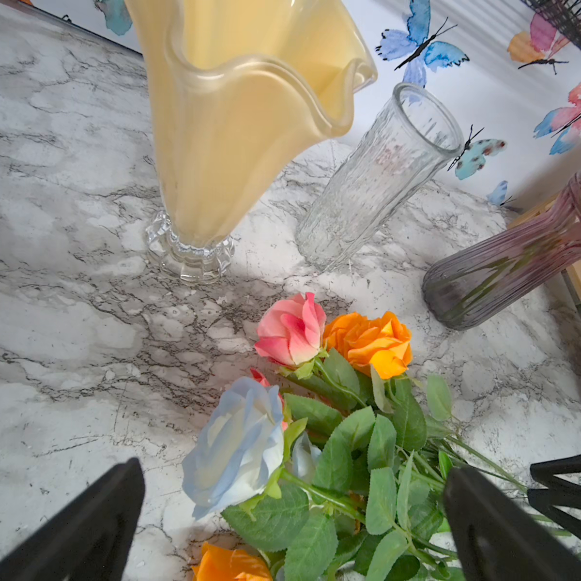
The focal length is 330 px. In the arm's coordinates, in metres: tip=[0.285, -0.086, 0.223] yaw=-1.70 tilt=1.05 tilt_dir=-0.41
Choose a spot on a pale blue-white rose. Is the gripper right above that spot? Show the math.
Pale blue-white rose: pixel (236, 442)
Going straight down, the gripper lands at: (207, 486)
Error right in the image ~ 0.011 m
Error up in the image ~ 0.021 m
Image right, in the arm's axes = (cos(yaw), sin(yaw)) = (cos(-1.70), sin(-1.70)) = (-0.129, -0.992)
Image up, in the arm's axes = (-sin(yaw), cos(yaw)) = (0.992, -0.129)
Move = error right * image right + error up * image up = 0.011 * (-0.129, -0.992) + 0.021 * (0.992, -0.129) = (0.019, -0.014) m
Target = tip + move = (0.285, -0.086) + (0.019, -0.014) = (0.304, -0.100) m
Length of the move = sqrt(0.019**2 + (-0.014)**2) = 0.024 m
Lined up (within 0.02 m)? 0.024 >= 0.02, so no
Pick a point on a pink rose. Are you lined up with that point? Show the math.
Pink rose: pixel (293, 329)
Going straight down, the gripper lands at: (207, 486)
Error right in the image ~ 0.056 m
Error up in the image ~ 0.102 m
Image right, in the arm's axes = (cos(yaw), sin(yaw)) = (cos(-1.70), sin(-1.70)) = (-0.129, -0.992)
Image up, in the arm's axes = (-sin(yaw), cos(yaw)) = (0.992, -0.129)
Move = error right * image right + error up * image up = 0.056 * (-0.129, -0.992) + 0.102 * (0.992, -0.129) = (0.094, -0.069) m
Target = tip + move = (0.285, -0.086) + (0.094, -0.069) = (0.379, -0.155) m
Length of the move = sqrt(0.094**2 + (-0.069)**2) = 0.117 m
Lined up (within 0.02 m)? 0.117 >= 0.02, so no
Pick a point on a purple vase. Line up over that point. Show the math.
Purple vase: pixel (527, 252)
Going straight down, the gripper lands at: (207, 486)
Error right in the image ~ 0.320 m
Error up in the image ~ 0.216 m
Image right, in the arm's axes = (cos(yaw), sin(yaw)) = (cos(-1.70), sin(-1.70)) = (-0.129, -0.992)
Image up, in the arm's axes = (-sin(yaw), cos(yaw)) = (0.992, -0.129)
Move = error right * image right + error up * image up = 0.320 * (-0.129, -0.992) + 0.216 * (0.992, -0.129) = (0.173, -0.345) m
Target = tip + move = (0.285, -0.086) + (0.173, -0.345) = (0.458, -0.431) m
Length of the move = sqrt(0.173**2 + (-0.345)**2) = 0.386 m
Lined up before moving (within 0.02 m)? 0.386 >= 0.02, so no
